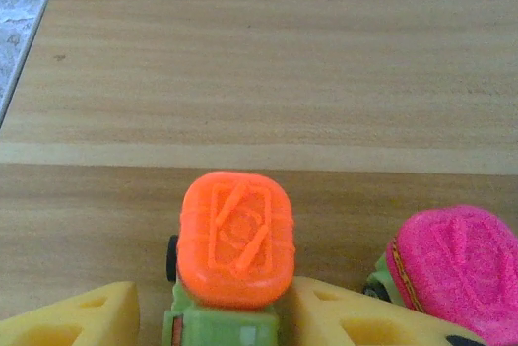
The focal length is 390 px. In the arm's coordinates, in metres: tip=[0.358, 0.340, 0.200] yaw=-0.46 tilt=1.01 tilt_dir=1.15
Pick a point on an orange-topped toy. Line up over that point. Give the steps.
Orange-topped toy: pixel (237, 240)
Where the gripper would land: (211, 298)
Gap right in the picture ≈ 0.006 m
Gap up in the picture ≈ 0.008 m
Picture right, in the arm's axes = (cos(yaw), sin(yaw)) = (cos(-0.46), sin(-0.46)) = (0.896, -0.444)
Picture up, in the arm's axes = (-sin(yaw), cos(yaw)) = (0.444, 0.896)
Move = gap right · picture right + gap up · picture up = 0.006 · (0.896, -0.444) + 0.008 · (0.444, 0.896) = (0.009, 0.005) m
Goal = tip + move = (0.358, 0.340) + (0.009, 0.005) = (0.367, 0.345) m
Length of the move = √(0.009² + 0.005²) = 0.010 m
Lined up before the move (within 0.02 m)? 0.010 < 0.02, so yes
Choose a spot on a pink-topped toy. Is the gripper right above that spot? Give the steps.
Pink-topped toy: pixel (457, 274)
Where the gripper would land: (211, 298)
Gap right in the picture ≈ 0.051 m
Gap up in the picture ≈ 0.000 m
Picture right, in the arm's axes = (cos(yaw), sin(yaw)) = (cos(-0.46), sin(-0.46)) = (0.896, -0.444)
Picture up, in the arm's axes = (-sin(yaw), cos(yaw)) = (0.444, 0.896)
Move = gap right · picture right + gap up · picture up = 0.051 · (0.896, -0.444) + 0.000 · (0.444, 0.896) = (0.046, -0.023) m
Goal = tip + move = (0.358, 0.340) + (0.046, -0.023) = (0.404, 0.317) m
Length of the move = √(0.046² + (-0.023)²) = 0.051 m
Lined up (within 0.02 m)? 0.051 ≥ 0.02, so no
